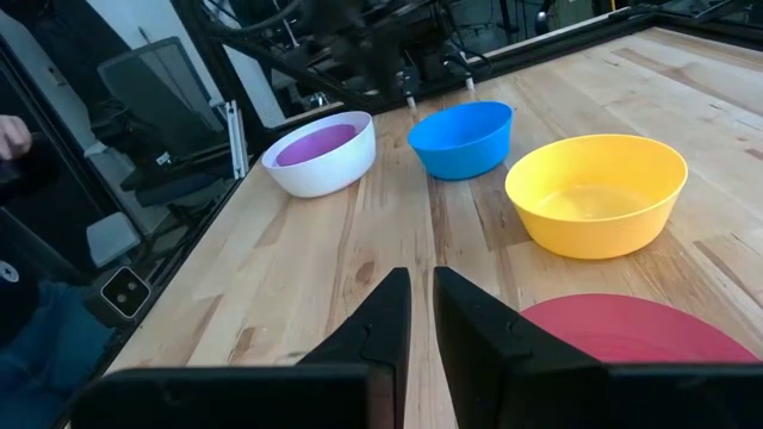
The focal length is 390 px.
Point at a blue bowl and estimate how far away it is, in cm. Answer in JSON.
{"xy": [457, 155], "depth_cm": 40.0}
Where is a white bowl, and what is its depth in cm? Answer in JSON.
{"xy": [318, 176], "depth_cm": 48.8}
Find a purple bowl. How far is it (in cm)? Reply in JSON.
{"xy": [329, 137], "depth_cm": 61.1}
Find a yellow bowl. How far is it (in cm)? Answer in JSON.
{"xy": [594, 186], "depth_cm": 34.0}
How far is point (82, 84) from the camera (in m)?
2.352
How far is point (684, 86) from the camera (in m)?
0.444
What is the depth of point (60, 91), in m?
2.330
